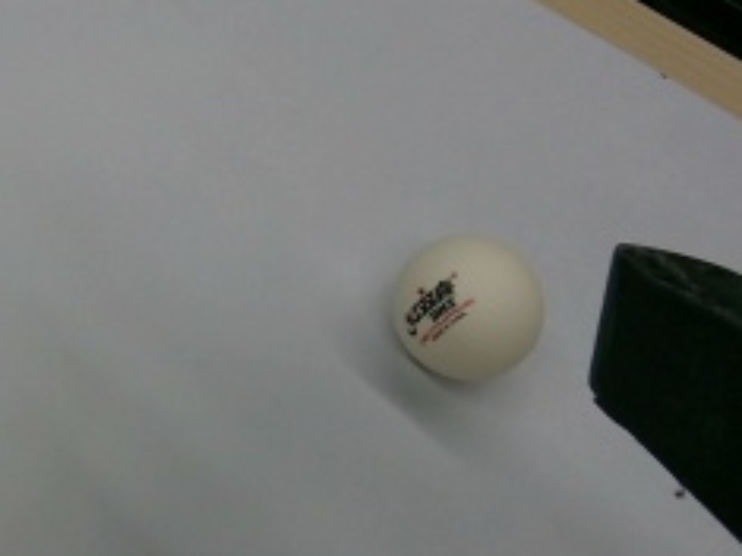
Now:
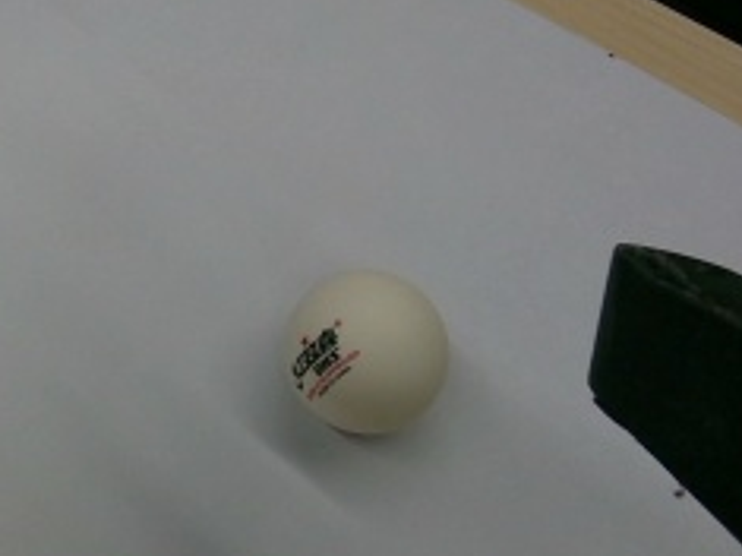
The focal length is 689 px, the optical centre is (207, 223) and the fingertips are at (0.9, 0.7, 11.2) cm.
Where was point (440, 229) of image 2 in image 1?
[516, 215]
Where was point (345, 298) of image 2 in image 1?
[458, 255]
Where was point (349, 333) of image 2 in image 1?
[464, 283]
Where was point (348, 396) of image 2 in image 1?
[456, 342]
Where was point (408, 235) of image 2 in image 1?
[488, 219]
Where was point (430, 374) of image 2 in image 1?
[530, 328]
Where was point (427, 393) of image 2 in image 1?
[525, 345]
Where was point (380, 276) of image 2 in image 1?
[485, 240]
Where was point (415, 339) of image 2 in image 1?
[522, 293]
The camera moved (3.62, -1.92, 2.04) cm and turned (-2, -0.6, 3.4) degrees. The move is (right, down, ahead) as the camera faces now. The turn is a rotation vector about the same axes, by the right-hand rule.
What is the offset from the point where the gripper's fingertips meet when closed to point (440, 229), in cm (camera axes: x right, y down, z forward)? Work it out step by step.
Match in image 1: (516, 215)
Lens distortion: small
Corrected for the turn = (516, 215) rotated by (2, 0.6, -3.4) degrees = (523, 172)
Shift in x = 523 - 440 = 83 px
Pixels from centre = 523 - 207 = 316 px
Depth = (focal length × move right - pixels from centre × move ahead) / shift = (689 × 3.62 - 316 × 2.04) / 83 = (2494.18 - 644.64) / 83 = 1849.54 / 83 = 22.3 cm
Right of the camera = (x - centre x) × depth / focal length = (440 - 207) × 22.3 / 689 = 7.5 cm
Down from the camera = (y - centre y) × depth / focal length = (229 - 223) × 22.3 / 689 = 0.2 cm
From the fingertips = (right, down, depth) - fingertips = (7.5, 0.2, 22.3) - (0.9, 0.7, 11.2) = (6.6, -0.5, 11.1) cm
Between the fingers? no
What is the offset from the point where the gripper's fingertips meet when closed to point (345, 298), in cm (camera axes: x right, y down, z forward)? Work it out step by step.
Match in image 1: (458, 255)
Lens distortion: small
Corrected for the turn = (458, 255) rotated by (2, 0.6, -3.4) degrees = (467, 216)
Shift in x = 467 - 345 = 122 px
Pixels from centre = 467 - 207 = 260 px
Depth = (focal length × move right - pixels from centre × move ahead) / shift = (689 × 3.62 - 260 × 2.04) / 122 = (2494.18 - 530.4) / 122 = 1963.78 / 122 = 16.1 cm
Right of the camera = (x - centre x) × depth / focal length = (345 - 207) × 16.1 / 689 = 3.2 cm
Down from the camera = (y - centre y) × depth / focal length = (298 - 223) × 16.1 / 689 = 1.8 cm
From the fingertips = (right, down, depth) - fingertips = (3.2, 1.8, 16.1) - (0.9, 0.7, 11.2) = (2.3, 1.1, 4.9) cm
Between the fingers? no
